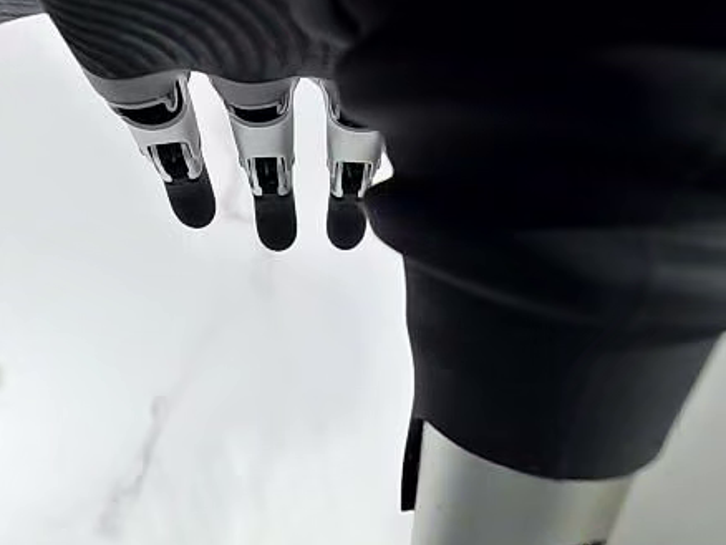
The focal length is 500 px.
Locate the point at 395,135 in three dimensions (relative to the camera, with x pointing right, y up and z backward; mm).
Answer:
(4, 17, -62)

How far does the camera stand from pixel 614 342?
5.5 cm

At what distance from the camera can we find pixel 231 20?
0.266 feet

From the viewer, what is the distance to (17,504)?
22.6cm

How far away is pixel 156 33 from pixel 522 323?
7.8 cm

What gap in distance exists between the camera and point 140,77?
10.8 centimetres

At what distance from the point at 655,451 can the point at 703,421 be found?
799mm

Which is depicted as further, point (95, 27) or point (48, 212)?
point (48, 212)

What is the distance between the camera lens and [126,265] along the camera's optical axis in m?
0.300

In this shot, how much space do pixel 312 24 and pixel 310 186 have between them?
0.393 metres

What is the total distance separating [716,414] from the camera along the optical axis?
68.8 centimetres

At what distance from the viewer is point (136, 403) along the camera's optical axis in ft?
0.926

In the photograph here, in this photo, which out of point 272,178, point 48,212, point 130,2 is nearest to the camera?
point 130,2

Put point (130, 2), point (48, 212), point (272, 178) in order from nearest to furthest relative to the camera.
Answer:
point (130, 2) < point (272, 178) < point (48, 212)

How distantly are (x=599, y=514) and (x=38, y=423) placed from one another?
0.861 ft

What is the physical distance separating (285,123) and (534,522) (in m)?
0.133

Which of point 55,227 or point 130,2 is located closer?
point 130,2

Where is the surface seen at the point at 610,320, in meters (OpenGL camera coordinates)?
(0.027, -0.005, -0.053)

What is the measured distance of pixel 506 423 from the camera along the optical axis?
0.206 feet

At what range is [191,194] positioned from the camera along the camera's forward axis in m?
0.178

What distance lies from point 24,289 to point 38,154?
2.95 inches

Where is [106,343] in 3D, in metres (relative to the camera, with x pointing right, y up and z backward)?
(-0.143, -0.040, -0.278)

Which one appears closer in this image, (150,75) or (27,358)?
(150,75)
